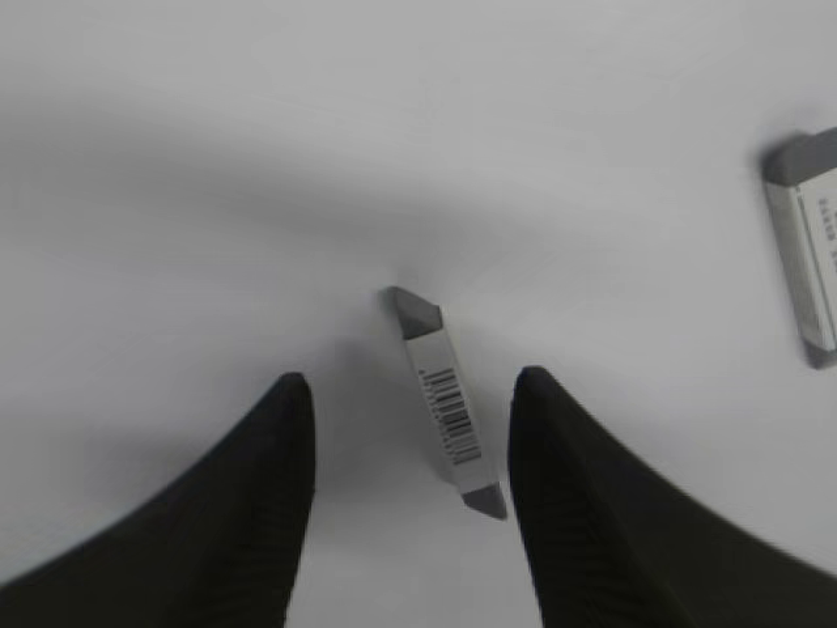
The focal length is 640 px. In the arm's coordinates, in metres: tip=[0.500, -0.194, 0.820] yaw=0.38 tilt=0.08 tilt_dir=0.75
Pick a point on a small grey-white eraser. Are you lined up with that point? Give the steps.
Small grey-white eraser: pixel (442, 401)
Going straight down, the gripper lands at: (403, 354)
Offset right in the image ≈ 0.008 m
Offset up in the image ≈ -0.012 m
Image right, in the arm's axes = (cos(yaw), sin(yaw)) = (cos(0.38), sin(0.38)) = (0.929, 0.371)
Image up, in the arm's axes = (-sin(yaw), cos(yaw)) = (-0.371, 0.929)
Move = offset right · image right + offset up · image up = 0.008 · (0.929, 0.371) + (-0.012) · (-0.371, 0.929) = (0.012, -0.008) m
New position = tip + move = (0.500, -0.194) + (0.012, -0.008) = (0.512, -0.202) m
Distance to move = √(0.012² + (-0.008)²) = 0.014 m
Lined up (within 0.02 m)? 0.014 < 0.02, so yes
